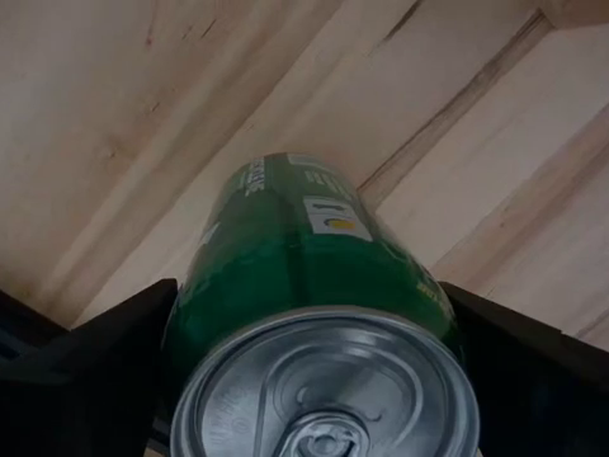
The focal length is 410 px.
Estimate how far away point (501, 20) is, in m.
0.161
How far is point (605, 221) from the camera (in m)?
0.196
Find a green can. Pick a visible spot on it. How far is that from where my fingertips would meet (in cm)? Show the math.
Where the fingertips would meet: at (314, 304), depth ≈ 11.0 cm
Green can: at (306, 277), depth ≈ 7.8 cm
Ahead = object depth - fingertip depth = 7.8 - 11.0 = -3.2 cm
Right of the fingertips ≈ -0.4 cm
Down from the fingertips ≈ -1.1 cm
Distance = √(ahead² + right² + down²) = √((-3.2)² + (-0.4)² + (-1.1)²) = 3.4 cm
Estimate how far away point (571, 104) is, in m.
0.175
